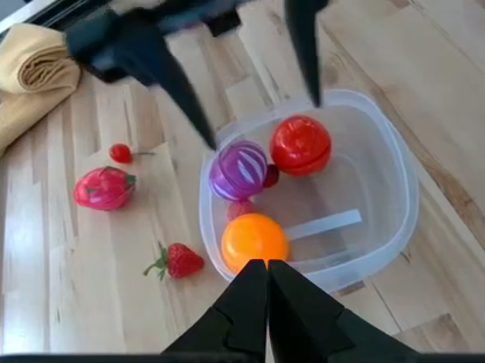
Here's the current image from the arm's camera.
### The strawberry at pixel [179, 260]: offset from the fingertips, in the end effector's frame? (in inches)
2.5 inches left, 4.0 inches down and 8.3 inches forward

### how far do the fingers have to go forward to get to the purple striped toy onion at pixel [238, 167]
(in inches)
approximately 8.1 inches

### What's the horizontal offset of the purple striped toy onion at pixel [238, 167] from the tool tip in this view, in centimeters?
1.0 centimeters left

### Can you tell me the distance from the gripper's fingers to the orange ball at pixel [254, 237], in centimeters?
approximately 17.2 centimeters

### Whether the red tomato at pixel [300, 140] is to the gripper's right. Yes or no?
yes

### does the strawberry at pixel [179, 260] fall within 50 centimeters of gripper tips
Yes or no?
yes

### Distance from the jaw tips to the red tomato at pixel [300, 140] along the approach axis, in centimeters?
approximately 21.2 centimeters

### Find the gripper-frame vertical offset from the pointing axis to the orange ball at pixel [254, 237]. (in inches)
2.3 inches down

